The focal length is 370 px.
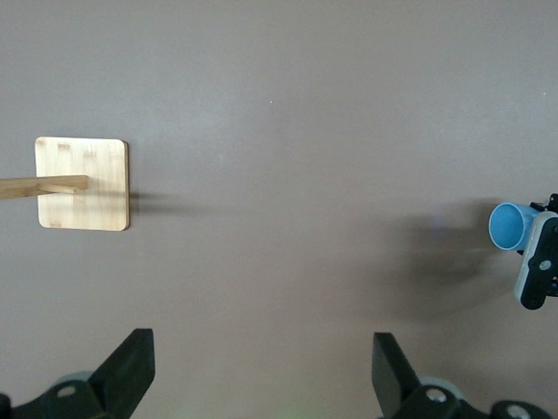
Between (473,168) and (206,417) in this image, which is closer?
(473,168)

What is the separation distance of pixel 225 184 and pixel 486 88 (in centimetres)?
46.9

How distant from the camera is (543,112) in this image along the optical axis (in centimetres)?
60.7

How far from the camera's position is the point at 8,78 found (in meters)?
0.65

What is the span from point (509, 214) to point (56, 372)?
833 mm

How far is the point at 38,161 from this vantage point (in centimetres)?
65.9

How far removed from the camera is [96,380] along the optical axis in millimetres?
117

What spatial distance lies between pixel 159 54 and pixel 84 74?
0.14 meters

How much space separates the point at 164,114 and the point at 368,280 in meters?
0.46

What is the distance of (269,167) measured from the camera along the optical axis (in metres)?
0.65

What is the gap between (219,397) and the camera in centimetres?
70.6

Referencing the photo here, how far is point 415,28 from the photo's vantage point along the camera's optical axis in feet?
1.98

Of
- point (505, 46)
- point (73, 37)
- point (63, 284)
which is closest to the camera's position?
point (505, 46)

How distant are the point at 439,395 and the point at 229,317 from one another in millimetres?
616

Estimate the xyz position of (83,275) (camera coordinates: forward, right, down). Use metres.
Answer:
(0.692, -0.362, 0.122)

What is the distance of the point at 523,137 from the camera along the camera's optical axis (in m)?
0.61

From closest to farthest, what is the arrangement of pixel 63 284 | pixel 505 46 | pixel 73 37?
1. pixel 505 46
2. pixel 73 37
3. pixel 63 284

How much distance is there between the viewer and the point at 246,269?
0.67 metres

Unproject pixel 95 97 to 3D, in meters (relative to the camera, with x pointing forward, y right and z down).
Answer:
(0.649, -0.318, -0.194)

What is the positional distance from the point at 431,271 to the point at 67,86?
0.71m

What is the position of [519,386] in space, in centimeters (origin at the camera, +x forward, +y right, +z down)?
(66.8, 44.3, 32.7)

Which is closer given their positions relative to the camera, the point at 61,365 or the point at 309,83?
the point at 309,83
